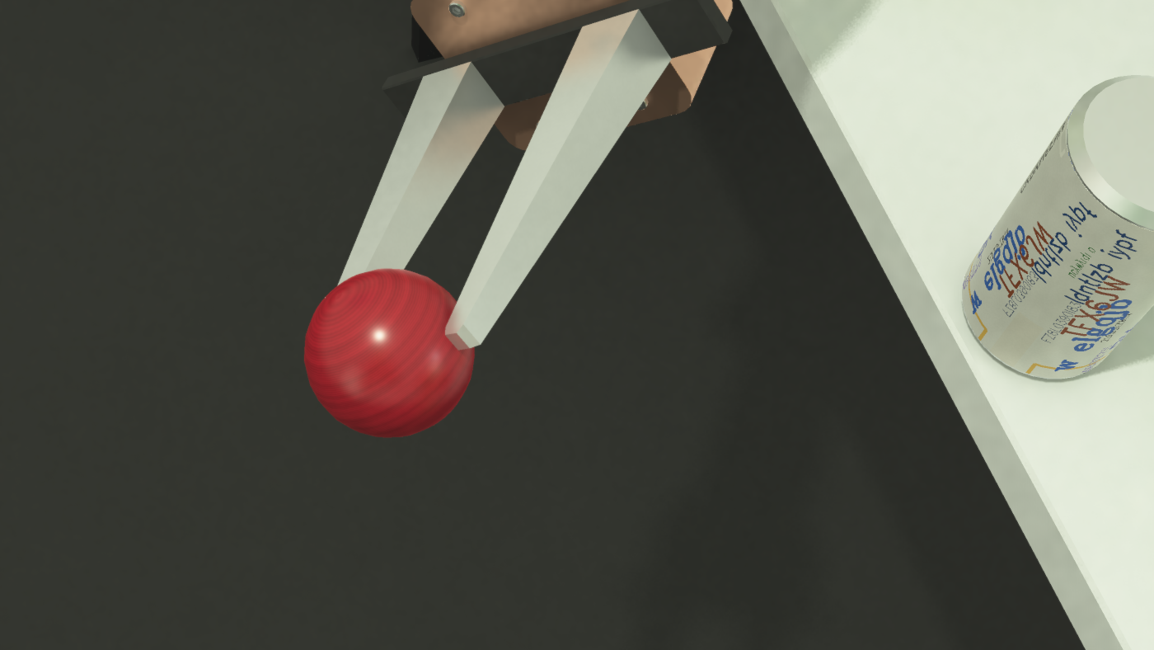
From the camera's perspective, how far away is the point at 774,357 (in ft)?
4.31

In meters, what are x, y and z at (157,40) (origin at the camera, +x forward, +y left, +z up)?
(1.395, 0.375, 0.254)

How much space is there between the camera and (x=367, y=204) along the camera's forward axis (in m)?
1.34

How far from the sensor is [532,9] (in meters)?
0.42

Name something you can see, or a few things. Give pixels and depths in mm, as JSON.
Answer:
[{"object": "ball", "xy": [386, 354], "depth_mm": 349}]

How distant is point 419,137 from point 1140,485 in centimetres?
34.6

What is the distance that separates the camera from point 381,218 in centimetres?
40.7

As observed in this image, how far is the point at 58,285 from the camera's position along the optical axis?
127.3 centimetres

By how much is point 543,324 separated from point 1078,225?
785 millimetres

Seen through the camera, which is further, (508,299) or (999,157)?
(999,157)

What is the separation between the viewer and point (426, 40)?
1.39 meters

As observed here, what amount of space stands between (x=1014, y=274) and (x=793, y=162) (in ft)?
2.71

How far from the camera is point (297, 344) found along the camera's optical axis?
4.172 feet

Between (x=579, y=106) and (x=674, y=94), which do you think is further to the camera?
(x=674, y=94)

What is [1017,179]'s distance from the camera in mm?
678

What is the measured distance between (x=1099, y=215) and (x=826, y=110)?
17.9 centimetres

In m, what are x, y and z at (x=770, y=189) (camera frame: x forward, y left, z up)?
(1.391, -0.172, 0.121)

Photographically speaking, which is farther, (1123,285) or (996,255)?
(996,255)
